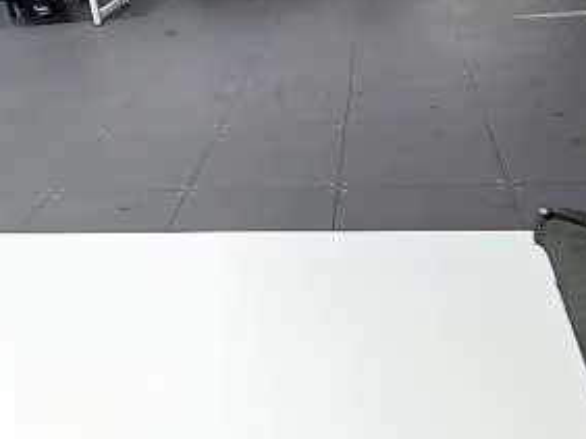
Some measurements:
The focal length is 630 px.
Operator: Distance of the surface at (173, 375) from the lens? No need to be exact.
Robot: Roughly 37 cm
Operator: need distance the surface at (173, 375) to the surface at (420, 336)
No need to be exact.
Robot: Roughly 15 cm
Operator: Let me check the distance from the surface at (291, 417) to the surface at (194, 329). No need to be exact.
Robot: Roughly 10 cm
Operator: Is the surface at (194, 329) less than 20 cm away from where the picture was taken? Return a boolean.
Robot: False
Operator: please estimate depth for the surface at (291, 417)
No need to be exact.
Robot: Roughly 34 cm
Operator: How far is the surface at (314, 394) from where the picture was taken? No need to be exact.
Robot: Roughly 35 cm
